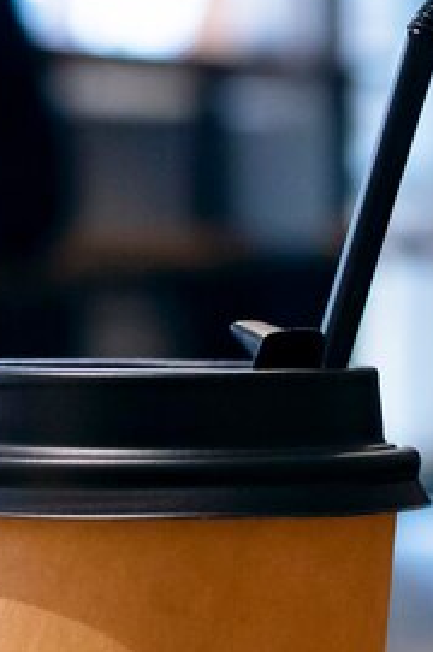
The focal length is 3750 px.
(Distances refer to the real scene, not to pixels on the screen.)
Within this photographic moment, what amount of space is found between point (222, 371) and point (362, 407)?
6cm

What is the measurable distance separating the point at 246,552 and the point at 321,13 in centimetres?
1134

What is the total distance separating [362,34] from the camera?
12791 millimetres

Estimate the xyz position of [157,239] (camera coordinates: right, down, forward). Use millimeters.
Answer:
(-102, -150, 6525)

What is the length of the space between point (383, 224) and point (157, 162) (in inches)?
267

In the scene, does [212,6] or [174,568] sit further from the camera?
[212,6]

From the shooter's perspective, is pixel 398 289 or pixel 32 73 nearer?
pixel 32 73

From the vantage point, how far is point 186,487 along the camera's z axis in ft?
3.12

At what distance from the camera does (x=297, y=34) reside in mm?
12128

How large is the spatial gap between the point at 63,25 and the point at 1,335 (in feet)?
12.0

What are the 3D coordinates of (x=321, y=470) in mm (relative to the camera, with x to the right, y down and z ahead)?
(27, 37, 970)

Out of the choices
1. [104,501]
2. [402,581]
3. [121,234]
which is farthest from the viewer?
[402,581]

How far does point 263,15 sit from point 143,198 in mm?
4180

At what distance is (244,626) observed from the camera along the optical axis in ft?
3.21

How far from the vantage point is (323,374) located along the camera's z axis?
0.99 meters

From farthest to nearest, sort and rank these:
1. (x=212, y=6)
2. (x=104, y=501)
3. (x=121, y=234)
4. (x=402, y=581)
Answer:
(x=212, y=6)
(x=402, y=581)
(x=121, y=234)
(x=104, y=501)

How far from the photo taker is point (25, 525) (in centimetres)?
97

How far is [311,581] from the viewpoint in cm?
99

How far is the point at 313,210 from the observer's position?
8412 millimetres

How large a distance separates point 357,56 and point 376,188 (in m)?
11.4

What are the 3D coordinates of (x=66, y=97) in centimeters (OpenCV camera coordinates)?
(-30, -46, 752)

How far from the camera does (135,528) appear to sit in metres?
0.96

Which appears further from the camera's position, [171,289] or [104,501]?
[171,289]
